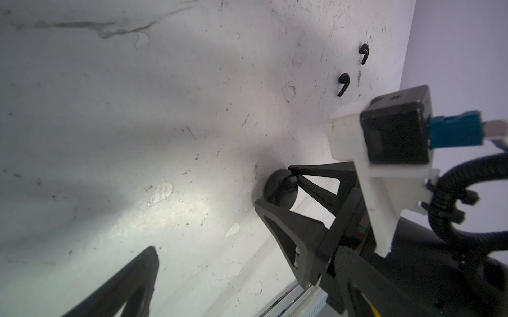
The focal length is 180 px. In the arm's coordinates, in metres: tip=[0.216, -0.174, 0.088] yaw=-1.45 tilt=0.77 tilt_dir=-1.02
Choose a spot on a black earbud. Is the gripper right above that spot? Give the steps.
Black earbud: at (344, 77)
Where the gripper would land: (192, 208)
Error right in the image ≈ 0.247 m
Error up in the image ≈ 0.130 m
Image right, in the arm's axes = (cos(yaw), sin(yaw)) = (cos(-1.45), sin(-1.45)) = (0.121, -0.993)
Image up, in the arm's axes = (-sin(yaw), cos(yaw)) = (0.993, 0.121)
Move = error right · image right + error up · image up = 0.247 · (0.121, -0.993) + 0.130 · (0.993, 0.121) = (0.159, -0.230) m
Goal = tip + move = (0.216, -0.174) + (0.159, -0.230) = (0.375, -0.404) m
Distance to move = √(0.159² + (-0.230)²) = 0.280 m
Lined up (within 0.02 m)? 0.280 ≥ 0.02, so no
